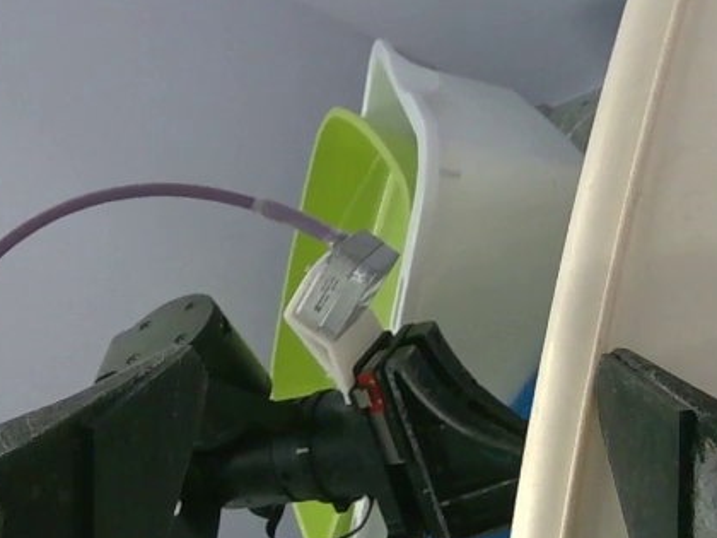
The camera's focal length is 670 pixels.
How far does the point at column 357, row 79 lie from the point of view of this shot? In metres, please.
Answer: 0.894 metres
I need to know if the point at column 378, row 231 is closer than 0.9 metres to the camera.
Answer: Yes
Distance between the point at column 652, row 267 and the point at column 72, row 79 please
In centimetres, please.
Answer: 78.5 centimetres
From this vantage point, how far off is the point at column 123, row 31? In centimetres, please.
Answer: 80.1 centimetres
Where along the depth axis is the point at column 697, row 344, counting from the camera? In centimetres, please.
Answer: 13.6 centimetres
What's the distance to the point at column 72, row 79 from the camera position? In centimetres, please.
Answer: 78.7 centimetres
